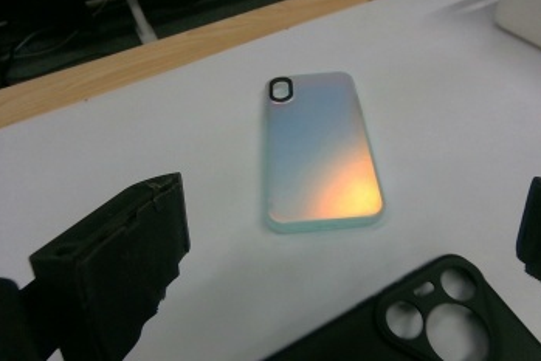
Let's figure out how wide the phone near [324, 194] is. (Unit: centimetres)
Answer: 7.3 cm.
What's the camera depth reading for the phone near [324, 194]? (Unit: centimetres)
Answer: 21.6 cm.
